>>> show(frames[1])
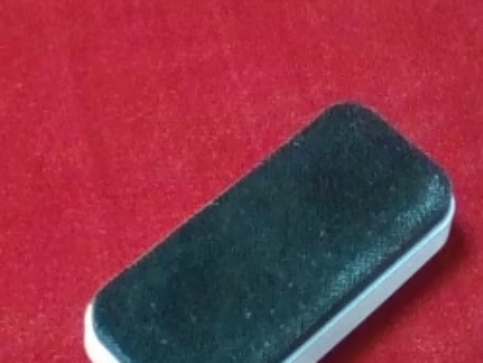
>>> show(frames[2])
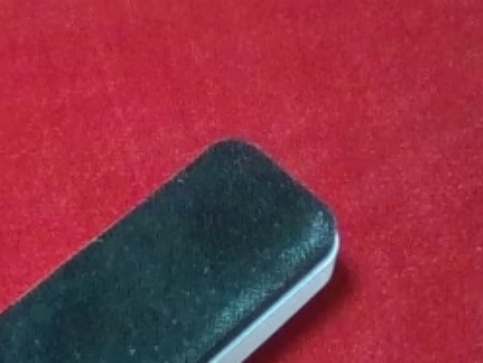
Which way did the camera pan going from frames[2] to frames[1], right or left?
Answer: Left.
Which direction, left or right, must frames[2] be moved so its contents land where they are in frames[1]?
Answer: Right.
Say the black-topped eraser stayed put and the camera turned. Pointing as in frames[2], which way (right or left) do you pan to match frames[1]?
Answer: Left.
